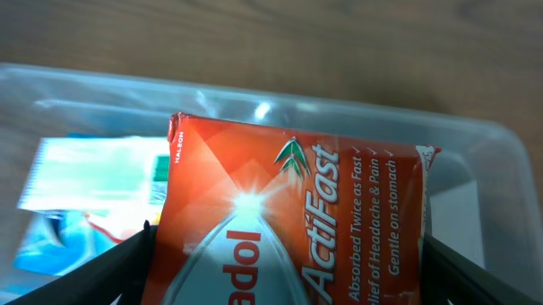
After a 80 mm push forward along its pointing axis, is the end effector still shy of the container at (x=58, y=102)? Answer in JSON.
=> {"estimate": true}
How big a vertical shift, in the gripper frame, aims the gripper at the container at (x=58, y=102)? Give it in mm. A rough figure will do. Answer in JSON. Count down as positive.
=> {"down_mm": -16}
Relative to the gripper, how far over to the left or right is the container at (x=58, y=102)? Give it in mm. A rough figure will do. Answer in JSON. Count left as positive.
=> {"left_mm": 154}
